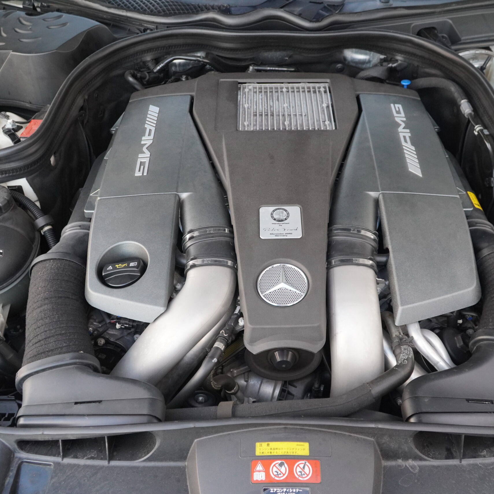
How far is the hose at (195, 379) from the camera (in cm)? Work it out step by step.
Opposite edges: (221, 348), (173, 408)
Actual span ≈ 11.4 cm
Apparent span = √((221 − 173)² + (408 − 348)²) = 77 px
Focal length ≈ 550 px
Distance = focal length × actual span / apparent span = 550 × 11.4 / 77 = 81.4 cm
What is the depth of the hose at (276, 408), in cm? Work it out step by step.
Opposite edges: (169, 421), (412, 352)
Actual span ≈ 35.8 cm
Apparent span = √((412 − 169)² + (421 − 352)²) = 253 px
Distance = focal length × actual span / apparent span = 550 × 35.8 / 253 = 77.8 cm
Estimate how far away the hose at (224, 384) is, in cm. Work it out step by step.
Opposite edges: (211, 379), (239, 389)
Actual span ≈ 4.7 cm
Apparent span = √((239 − 211)² + (389 − 379)²) = 30 px
Distance = focal length × actual span / apparent span = 550 × 4.7 / 30 = 86.2 cm
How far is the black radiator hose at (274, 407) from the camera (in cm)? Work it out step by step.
Opposite edges: (166, 419), (411, 350)
Actual span ≈ 36.2 cm
Apparent span = √((411 − 166)² + (419 − 350)²) = 255 px
Distance = focal length × actual span / apparent span = 550 × 36.2 / 255 = 78.1 cm
